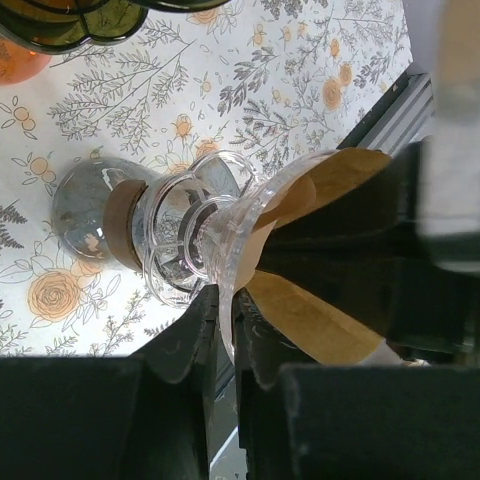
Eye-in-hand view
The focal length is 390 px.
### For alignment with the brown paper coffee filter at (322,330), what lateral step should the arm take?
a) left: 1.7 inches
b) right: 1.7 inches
b

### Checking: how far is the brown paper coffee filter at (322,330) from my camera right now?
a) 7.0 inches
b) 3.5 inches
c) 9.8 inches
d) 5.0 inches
a

